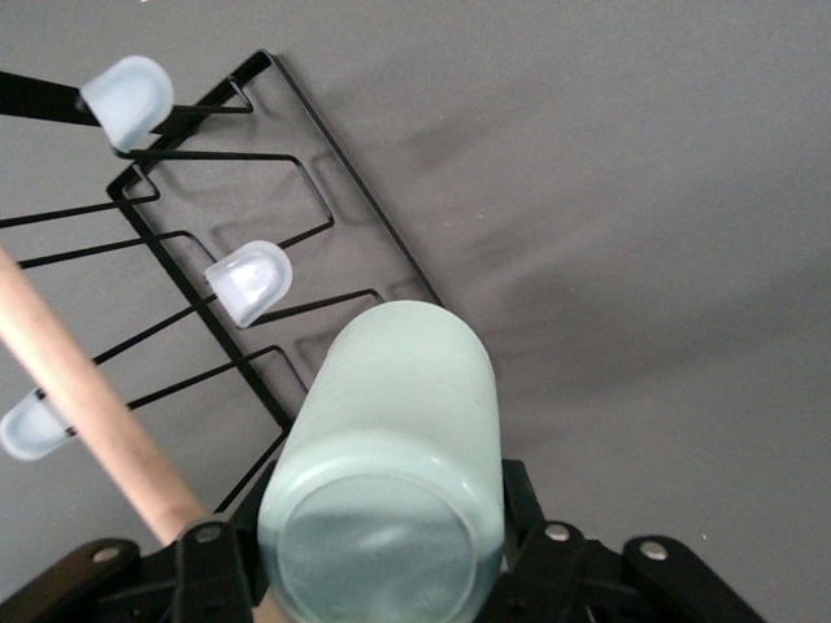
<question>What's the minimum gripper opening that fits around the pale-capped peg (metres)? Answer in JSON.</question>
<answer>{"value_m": 0.025}</answer>
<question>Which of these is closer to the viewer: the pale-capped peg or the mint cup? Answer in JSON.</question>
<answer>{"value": "mint cup"}</answer>
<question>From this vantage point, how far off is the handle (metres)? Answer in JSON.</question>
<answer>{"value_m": 0.143}</answer>
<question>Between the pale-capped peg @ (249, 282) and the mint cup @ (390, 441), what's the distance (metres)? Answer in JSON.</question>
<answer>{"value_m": 0.068}</answer>
